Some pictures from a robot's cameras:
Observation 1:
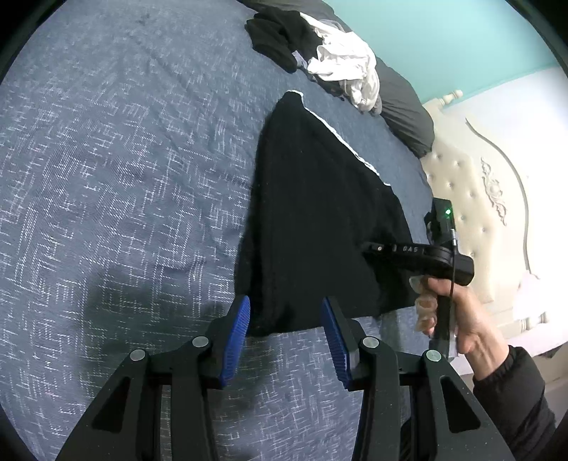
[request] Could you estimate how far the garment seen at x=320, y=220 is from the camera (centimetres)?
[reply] 23.3 cm
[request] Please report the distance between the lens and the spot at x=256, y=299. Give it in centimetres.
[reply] 16.8 cm
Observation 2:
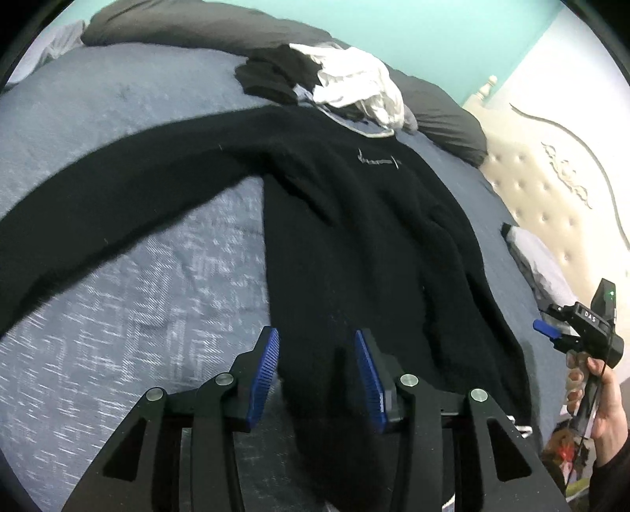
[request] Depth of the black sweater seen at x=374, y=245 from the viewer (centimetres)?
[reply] 23.1 cm
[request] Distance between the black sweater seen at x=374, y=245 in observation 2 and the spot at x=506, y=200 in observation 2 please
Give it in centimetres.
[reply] 99.6 cm
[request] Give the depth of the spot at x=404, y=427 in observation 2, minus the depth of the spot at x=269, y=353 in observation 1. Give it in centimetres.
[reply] -10.4 cm
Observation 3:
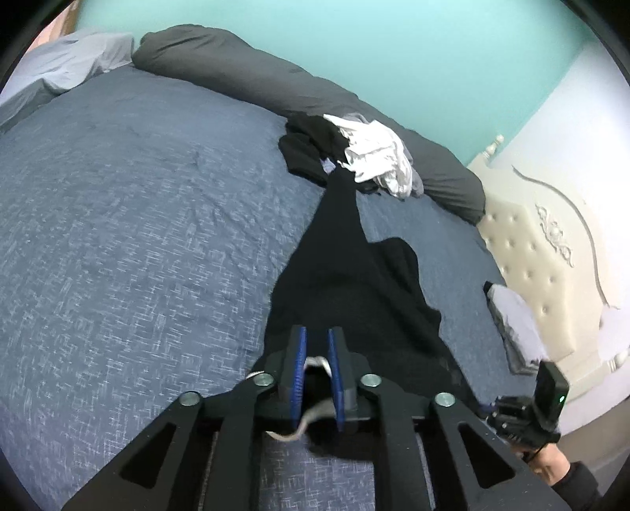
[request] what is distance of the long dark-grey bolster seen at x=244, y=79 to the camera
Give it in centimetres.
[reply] 57.4 cm
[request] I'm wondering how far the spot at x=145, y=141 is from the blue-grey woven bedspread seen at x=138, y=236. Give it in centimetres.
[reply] 24.4 cm
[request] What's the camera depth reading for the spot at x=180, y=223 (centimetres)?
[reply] 30.1 cm
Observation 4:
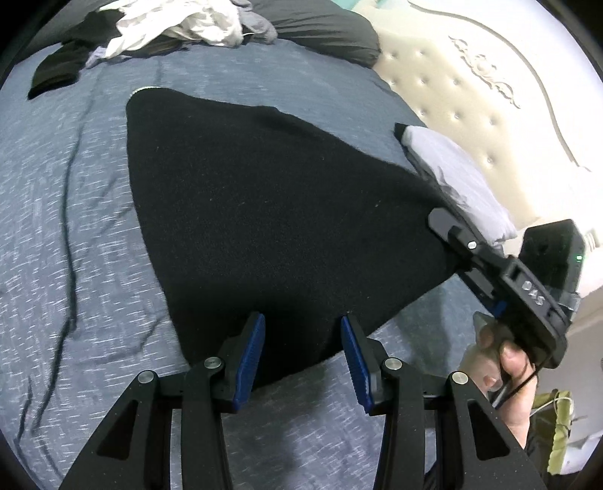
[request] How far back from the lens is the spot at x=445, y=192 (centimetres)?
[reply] 44.0 cm
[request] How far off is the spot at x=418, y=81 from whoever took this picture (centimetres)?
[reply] 59.5 cm
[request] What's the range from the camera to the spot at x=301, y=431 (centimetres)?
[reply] 18.6 cm
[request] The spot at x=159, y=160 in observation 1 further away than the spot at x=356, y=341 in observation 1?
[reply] Yep
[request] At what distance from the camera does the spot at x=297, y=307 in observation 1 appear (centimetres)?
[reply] 18.0 cm
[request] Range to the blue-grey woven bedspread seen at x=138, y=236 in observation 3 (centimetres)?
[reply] 25.4 cm
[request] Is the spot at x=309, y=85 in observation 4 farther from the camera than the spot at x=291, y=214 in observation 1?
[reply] Yep
